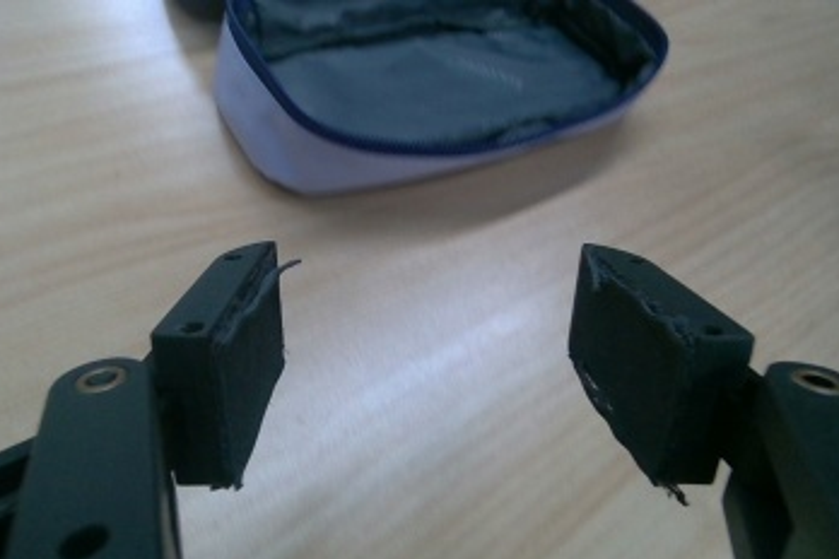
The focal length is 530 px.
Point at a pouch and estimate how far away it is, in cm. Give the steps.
Pixel: (382, 90)
Opposite edges: (215, 97), (635, 97)
Span in the image = 635 - 215 = 420 px
True span: about 18.8 cm
Distance = focal length * true span / span in the image = 530 * 18.8 / 420 = 23.7 cm
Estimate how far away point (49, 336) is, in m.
0.18
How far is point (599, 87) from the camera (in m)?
0.28
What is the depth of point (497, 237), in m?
0.23
